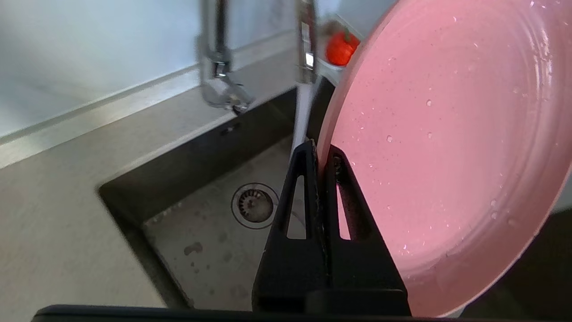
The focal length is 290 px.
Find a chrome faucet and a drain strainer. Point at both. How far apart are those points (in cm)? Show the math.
Chrome faucet: at (225, 93), depth ~ 48.5 cm
Drain strainer: at (255, 198), depth ~ 71.9 cm
Gap across the image ~ 20.3 cm
Depth gap = 71.9 - 48.5 = 23.4 cm
Straight-line distance = sqrt(gap across the image**2 + depth gap**2) = sqrt(20.3**2 + 23.4**2) = 31.0 cm
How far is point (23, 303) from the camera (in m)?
0.352
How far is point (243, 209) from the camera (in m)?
0.701
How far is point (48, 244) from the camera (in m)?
0.391
